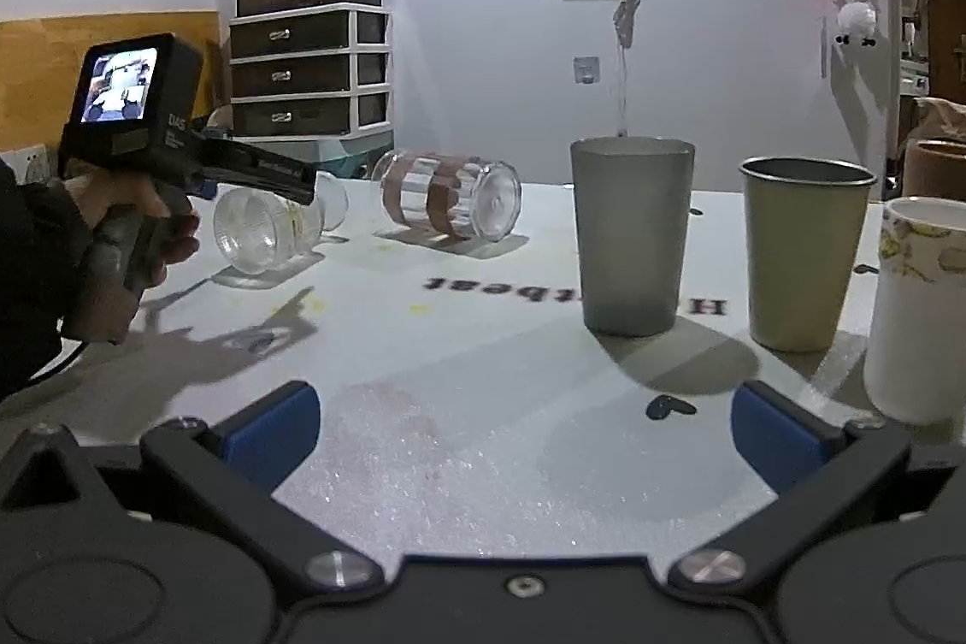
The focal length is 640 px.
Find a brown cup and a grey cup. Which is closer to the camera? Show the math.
Brown cup: pixel (942, 169), depth ≈ 31.2 cm
Grey cup: pixel (633, 185), depth ≈ 35.5 cm
Depths: 31.2 < 35.5
Closer to the camera: brown cup
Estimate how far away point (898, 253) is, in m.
0.252
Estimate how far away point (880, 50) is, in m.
1.164
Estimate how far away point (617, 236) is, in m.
0.370
